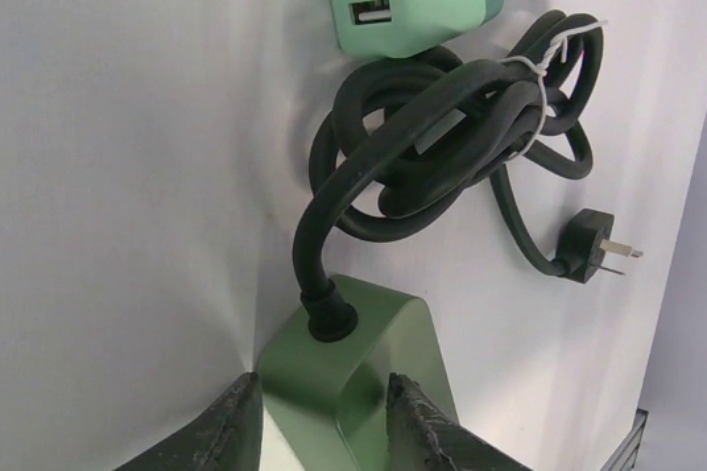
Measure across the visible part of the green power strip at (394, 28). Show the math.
True size ≈ 3.6 cm
Edge pixels: (337, 28), (474, 28)
Size in the image = 474 - 337 = 137 px
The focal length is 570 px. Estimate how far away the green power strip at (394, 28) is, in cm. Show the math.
Depth = focal length * true size / size in the image = 570 * 3.6 / 137 = 15.0 cm
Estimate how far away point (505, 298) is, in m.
0.275
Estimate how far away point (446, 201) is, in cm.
16.4
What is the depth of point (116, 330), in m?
0.117
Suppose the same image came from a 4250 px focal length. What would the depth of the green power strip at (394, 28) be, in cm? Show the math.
Depth = focal length * true size / size in the image = 4250 * 3.6 / 137 = 111.7 cm
